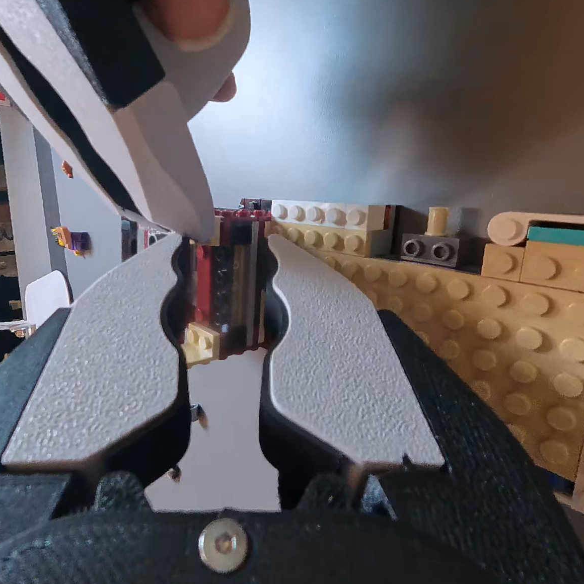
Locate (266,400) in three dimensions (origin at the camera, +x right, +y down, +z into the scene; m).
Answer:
(-0.006, 0.019, 0.075)

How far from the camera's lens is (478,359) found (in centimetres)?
11.1

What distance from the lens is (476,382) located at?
0.112 metres

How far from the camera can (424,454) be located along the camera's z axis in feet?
0.231

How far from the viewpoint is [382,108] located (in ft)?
0.458

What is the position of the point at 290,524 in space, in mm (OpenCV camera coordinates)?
(-1, 29, 54)

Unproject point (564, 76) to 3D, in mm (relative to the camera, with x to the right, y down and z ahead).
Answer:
(65, -54, 109)

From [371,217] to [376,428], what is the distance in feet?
0.237

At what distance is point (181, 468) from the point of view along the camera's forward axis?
10.14 inches

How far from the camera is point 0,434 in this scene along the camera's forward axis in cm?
6.1

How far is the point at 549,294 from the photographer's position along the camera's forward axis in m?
0.101

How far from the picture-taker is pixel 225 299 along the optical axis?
146mm

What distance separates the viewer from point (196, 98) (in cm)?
10.0
